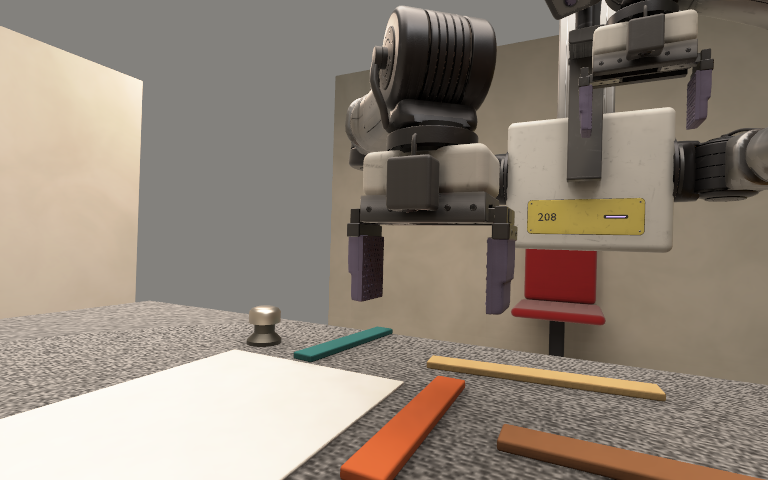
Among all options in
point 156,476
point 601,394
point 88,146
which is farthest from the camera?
point 88,146

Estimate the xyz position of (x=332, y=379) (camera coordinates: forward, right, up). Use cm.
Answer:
(37.9, -4.9, -13.3)

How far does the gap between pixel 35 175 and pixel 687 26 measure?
200.6cm

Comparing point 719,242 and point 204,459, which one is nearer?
point 204,459

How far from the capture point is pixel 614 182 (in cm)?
76.9

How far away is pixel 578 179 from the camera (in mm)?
766

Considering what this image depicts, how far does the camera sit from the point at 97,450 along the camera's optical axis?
242 millimetres

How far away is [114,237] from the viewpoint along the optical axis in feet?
5.912

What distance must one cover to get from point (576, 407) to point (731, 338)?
289.0 centimetres

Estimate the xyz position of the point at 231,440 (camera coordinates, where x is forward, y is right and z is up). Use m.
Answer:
(0.259, -0.100, -0.131)

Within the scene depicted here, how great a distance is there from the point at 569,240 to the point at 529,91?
2.516 m

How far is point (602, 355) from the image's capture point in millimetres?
2709

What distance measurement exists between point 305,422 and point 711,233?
302.9 centimetres

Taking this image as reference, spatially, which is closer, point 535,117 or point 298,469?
point 298,469

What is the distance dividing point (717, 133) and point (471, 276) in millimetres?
1800

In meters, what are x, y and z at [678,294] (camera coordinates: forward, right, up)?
(2.533, 1.883, -0.348)

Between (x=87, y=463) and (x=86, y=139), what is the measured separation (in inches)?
75.25

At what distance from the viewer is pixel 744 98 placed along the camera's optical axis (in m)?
2.412

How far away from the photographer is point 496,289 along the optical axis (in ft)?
0.864

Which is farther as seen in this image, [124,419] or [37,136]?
[37,136]

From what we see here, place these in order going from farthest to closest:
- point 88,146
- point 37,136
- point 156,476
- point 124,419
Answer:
point 88,146 → point 37,136 → point 124,419 → point 156,476

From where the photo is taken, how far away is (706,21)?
8.200 feet

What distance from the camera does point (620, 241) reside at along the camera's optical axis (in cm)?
76.2
